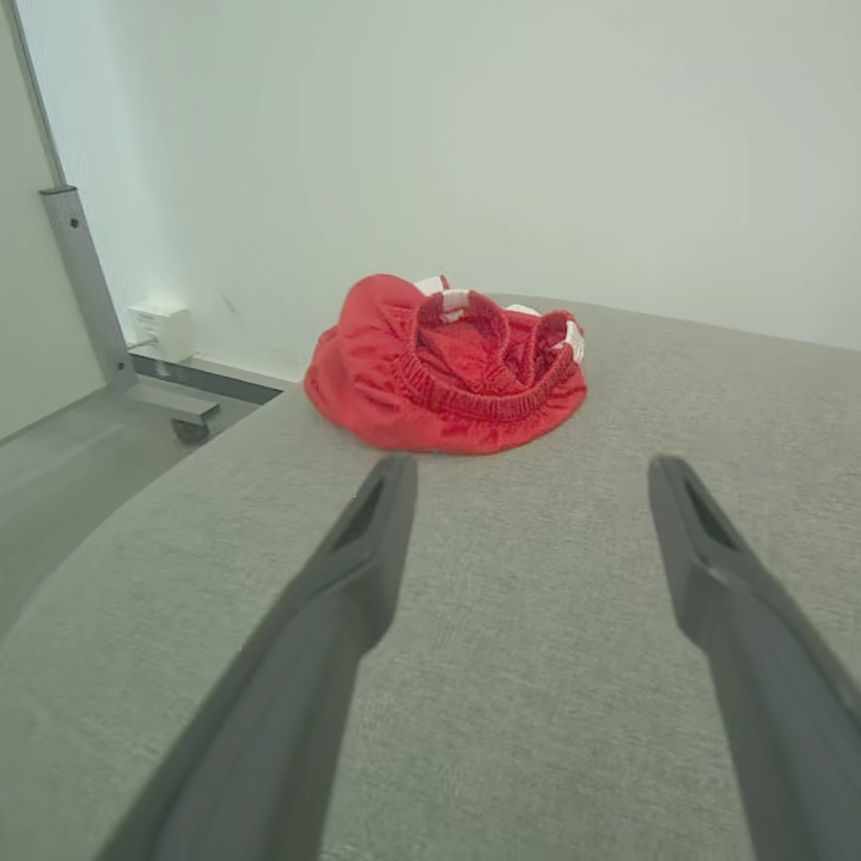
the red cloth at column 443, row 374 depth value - 35 cm
